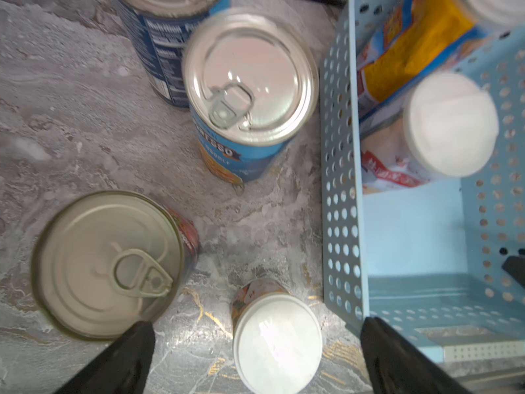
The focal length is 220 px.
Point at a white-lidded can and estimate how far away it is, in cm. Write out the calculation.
Position in the image: (277, 335)
Edge pixels: (233, 338), (321, 334)
Size in pixels = √((321 − 233)² + (338 − 334)²) = 88 px
Physical size ≈ 6.3 cm
Distance from the camera = focal length × physical size ÷ size in pixels = 220 × 6.3 ÷ 88 = 15.8 cm
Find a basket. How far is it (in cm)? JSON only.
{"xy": [417, 248], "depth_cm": 26.3}
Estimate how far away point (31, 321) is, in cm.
19.4
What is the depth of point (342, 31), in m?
0.200
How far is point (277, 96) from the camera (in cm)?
14.0
